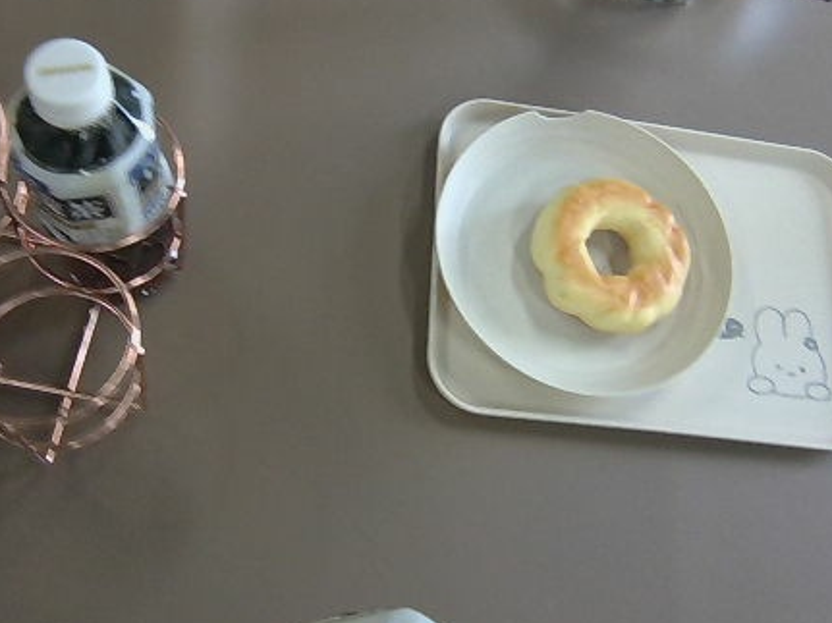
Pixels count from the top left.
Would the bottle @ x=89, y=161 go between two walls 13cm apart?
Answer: Yes
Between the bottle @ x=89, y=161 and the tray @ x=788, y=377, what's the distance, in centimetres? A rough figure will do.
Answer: 47cm
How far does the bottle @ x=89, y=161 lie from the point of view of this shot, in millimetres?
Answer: 361mm
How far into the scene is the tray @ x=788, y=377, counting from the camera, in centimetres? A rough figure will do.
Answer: 59cm
